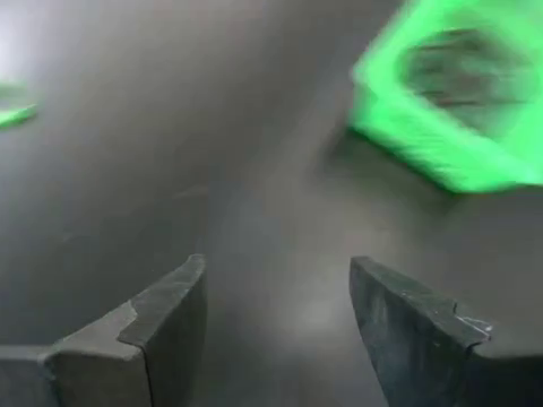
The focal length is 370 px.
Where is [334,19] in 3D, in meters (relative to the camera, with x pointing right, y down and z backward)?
(0.048, -0.141, -0.285)

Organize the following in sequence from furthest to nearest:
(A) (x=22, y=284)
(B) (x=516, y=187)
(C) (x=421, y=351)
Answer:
1. (B) (x=516, y=187)
2. (A) (x=22, y=284)
3. (C) (x=421, y=351)

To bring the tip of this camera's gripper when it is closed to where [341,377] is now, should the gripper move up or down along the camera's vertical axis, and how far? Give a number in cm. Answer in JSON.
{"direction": "down", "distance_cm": 7.8}

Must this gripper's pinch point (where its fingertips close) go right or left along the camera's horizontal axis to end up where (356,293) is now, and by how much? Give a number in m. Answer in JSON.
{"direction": "right", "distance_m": 0.020}

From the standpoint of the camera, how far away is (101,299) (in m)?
0.204

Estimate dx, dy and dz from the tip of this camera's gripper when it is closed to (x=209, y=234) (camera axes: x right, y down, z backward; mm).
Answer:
(-41, -1, -113)

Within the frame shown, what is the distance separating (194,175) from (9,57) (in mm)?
157

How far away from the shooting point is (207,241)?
0.222 meters

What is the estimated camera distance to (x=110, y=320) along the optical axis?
64mm

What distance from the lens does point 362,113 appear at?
243mm

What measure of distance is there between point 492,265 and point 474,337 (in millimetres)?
208

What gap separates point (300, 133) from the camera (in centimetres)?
25.1

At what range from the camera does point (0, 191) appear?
0.214m

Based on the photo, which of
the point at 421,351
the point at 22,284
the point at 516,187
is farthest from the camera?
the point at 516,187

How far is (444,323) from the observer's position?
67 millimetres

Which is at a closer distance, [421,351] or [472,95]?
[421,351]

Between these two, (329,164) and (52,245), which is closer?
(52,245)

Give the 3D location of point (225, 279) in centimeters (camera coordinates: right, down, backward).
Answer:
(-2.7, 4.5, -21.6)

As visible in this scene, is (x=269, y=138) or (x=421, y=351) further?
(x=269, y=138)

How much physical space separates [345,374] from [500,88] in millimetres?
236

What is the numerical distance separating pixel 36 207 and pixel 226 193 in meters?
0.117

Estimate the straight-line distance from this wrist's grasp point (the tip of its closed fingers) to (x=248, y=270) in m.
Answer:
0.113

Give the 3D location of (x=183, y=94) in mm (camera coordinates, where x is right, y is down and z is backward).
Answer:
(-61, -75, -249)

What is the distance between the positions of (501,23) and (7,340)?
0.390 m

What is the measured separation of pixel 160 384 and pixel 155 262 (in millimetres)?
158

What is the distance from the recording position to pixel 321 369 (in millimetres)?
208

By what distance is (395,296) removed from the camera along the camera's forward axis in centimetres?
8.0
